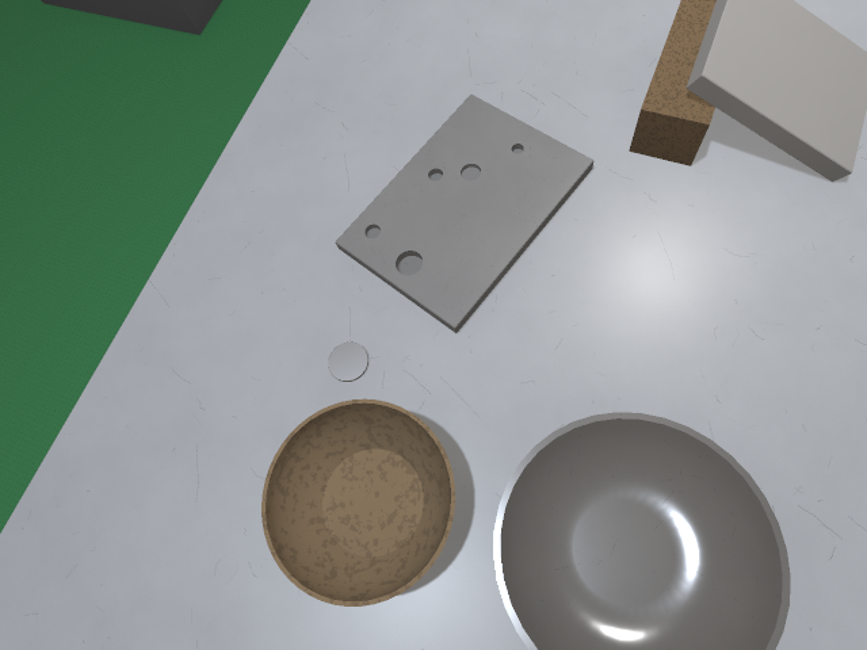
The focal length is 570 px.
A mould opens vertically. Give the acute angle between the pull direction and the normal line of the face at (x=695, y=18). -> Around 0°.
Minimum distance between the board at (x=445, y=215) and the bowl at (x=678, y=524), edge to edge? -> Around 0.083 m.
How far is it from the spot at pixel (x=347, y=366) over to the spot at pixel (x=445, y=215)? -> Around 0.106 m.
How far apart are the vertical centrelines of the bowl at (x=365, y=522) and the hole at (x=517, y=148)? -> Around 0.224 m.
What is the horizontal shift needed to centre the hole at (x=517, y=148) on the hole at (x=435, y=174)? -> Around 0.053 m.
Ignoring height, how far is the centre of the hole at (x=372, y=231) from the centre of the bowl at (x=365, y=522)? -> Around 0.156 m.
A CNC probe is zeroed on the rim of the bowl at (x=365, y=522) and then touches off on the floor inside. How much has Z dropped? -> Around 0.031 m.
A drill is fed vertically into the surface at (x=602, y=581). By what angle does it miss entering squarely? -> Around 0°.
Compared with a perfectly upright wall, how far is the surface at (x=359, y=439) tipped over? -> Around 41°.
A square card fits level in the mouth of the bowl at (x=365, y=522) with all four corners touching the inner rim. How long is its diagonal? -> Around 0.088 m.
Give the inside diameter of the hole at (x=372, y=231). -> Around 0.010 m.
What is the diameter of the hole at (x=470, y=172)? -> Around 0.013 m.
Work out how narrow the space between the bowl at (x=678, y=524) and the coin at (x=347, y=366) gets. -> Around 0.106 m.
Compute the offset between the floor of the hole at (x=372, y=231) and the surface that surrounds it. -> Around 0.004 m.
